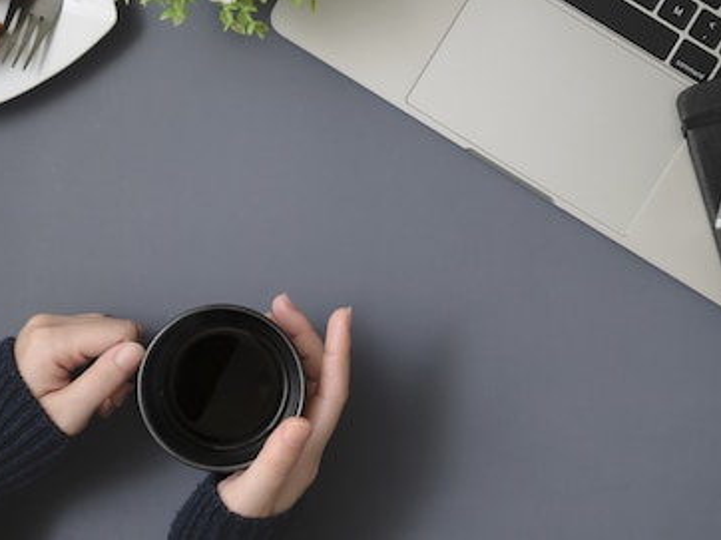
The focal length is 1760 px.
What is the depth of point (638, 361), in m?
0.925
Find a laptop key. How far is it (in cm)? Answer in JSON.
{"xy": [596, 2], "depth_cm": 90.2}
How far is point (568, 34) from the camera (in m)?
0.903
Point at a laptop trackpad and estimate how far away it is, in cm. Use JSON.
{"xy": [552, 100], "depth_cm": 90.5}
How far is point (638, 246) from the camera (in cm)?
90.6
